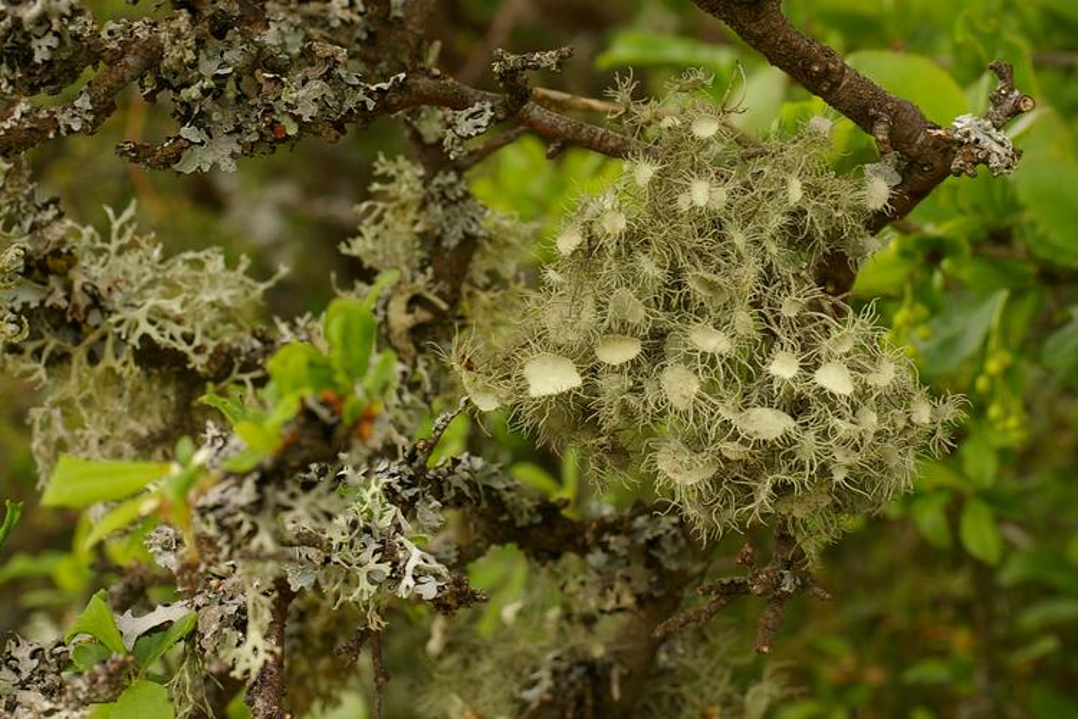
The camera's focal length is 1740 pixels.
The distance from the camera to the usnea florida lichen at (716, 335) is 237 millimetres.
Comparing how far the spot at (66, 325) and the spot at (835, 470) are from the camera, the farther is the spot at (66, 325).
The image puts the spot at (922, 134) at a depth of 249 millimetres.
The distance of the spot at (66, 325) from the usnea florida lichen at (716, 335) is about 112 millimetres.
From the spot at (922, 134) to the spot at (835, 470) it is 52 millimetres.
